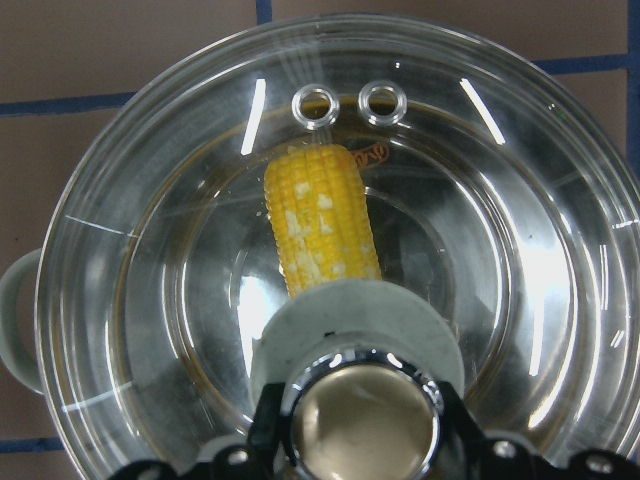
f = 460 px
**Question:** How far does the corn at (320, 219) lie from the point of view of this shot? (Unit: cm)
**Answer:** 22

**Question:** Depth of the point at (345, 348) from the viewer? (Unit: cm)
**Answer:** 14

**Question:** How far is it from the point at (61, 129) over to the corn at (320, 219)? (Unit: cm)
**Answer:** 20

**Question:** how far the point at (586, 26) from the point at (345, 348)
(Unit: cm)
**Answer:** 28

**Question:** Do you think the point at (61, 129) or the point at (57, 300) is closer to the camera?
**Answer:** point at (57, 300)

